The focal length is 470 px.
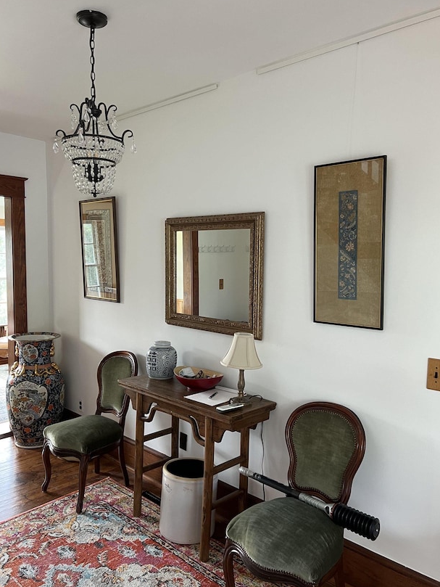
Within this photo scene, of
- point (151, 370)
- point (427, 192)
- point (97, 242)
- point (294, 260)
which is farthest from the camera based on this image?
point (97, 242)

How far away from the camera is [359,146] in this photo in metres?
2.19

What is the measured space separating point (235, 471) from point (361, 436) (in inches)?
38.0

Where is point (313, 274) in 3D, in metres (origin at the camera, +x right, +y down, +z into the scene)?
(0.46, -0.09, 2.35)

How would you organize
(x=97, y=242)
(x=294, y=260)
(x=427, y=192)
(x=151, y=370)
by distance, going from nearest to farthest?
1. (x=427, y=192)
2. (x=294, y=260)
3. (x=151, y=370)
4. (x=97, y=242)

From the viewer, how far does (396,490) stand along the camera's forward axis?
83.1 inches

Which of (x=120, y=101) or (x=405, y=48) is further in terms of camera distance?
(x=120, y=101)

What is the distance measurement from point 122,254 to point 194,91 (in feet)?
4.17

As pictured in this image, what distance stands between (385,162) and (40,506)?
2.73m

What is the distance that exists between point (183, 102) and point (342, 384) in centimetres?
196

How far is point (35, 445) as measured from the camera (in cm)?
379

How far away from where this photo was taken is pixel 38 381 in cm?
378

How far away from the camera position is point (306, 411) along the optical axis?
231 centimetres

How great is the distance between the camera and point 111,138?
1.96m

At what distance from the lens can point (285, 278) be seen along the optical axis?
2.49 m

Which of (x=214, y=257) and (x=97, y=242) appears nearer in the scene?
(x=214, y=257)

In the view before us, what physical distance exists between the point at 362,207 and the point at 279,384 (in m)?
1.02

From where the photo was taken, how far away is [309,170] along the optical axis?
7.78ft

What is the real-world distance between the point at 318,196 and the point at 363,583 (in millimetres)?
1824

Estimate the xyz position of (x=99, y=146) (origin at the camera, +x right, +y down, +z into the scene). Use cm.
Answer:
(-49, -60, 194)

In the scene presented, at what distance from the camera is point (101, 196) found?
12.1 ft

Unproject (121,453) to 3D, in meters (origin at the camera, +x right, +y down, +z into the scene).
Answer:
(-0.67, 1.08, 3.21)
